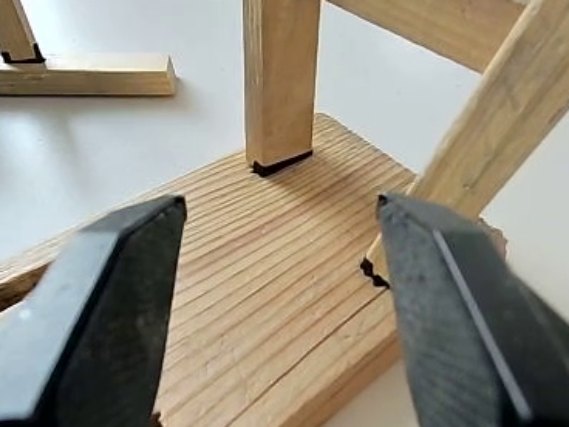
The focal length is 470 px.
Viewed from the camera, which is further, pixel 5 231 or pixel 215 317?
pixel 5 231

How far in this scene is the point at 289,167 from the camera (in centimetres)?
24.5

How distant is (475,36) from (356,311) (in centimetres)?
10.7

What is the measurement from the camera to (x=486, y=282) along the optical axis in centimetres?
6.6

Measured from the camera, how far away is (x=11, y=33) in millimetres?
323

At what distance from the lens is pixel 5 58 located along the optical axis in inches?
13.27

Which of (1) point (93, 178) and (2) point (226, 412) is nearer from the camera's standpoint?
(2) point (226, 412)

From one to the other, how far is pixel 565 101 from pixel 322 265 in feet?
0.365

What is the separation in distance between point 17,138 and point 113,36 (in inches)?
5.59

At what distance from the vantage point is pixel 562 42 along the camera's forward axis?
4.38 inches

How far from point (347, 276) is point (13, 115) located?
0.879ft

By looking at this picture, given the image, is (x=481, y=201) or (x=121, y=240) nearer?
(x=121, y=240)

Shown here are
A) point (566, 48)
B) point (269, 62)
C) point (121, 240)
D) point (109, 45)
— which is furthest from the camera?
point (109, 45)

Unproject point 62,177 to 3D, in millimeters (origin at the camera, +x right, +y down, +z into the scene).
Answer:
(-132, -22, 283)

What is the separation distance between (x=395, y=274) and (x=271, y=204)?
138 millimetres

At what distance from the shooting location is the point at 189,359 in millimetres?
172

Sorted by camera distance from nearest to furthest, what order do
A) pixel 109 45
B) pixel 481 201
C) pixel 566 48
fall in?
pixel 566 48 < pixel 481 201 < pixel 109 45

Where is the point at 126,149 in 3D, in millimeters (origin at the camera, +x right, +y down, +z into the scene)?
(-101, -41, 300)

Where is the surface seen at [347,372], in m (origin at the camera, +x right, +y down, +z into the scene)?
(0.022, 0.056, 0.170)

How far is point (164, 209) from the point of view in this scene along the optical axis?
91mm

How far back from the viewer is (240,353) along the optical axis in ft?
0.569

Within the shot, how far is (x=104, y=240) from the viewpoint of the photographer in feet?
0.250

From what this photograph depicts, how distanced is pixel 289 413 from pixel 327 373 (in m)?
0.018
